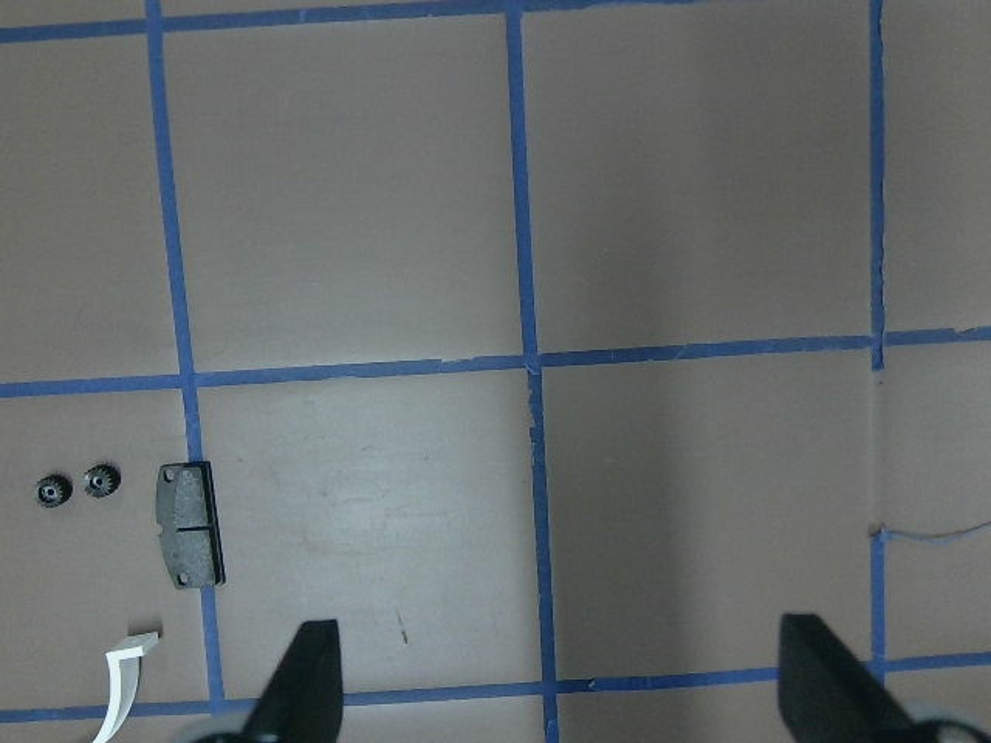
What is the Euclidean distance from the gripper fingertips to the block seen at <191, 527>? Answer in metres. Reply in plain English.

The distance separating the block seen at <191, 527> from the fingertips is 0.409 m.

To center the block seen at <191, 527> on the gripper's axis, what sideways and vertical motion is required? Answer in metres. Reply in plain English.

The in-plane displacement from the gripper axis to the block seen at <191, 527> amounts to 0.229 m to the left and 0.086 m down.

